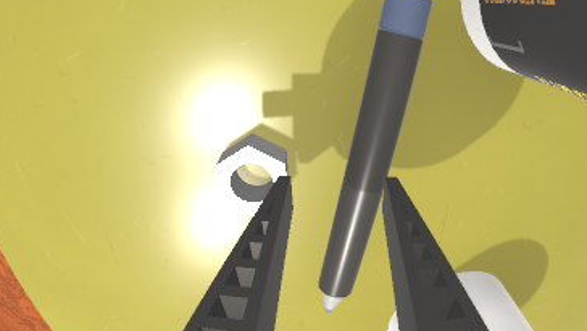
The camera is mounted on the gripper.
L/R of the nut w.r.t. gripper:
left
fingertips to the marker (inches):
0.9
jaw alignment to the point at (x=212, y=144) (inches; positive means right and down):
-2.0, -0.3
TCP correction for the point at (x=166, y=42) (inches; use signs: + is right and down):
-2.5, -1.9
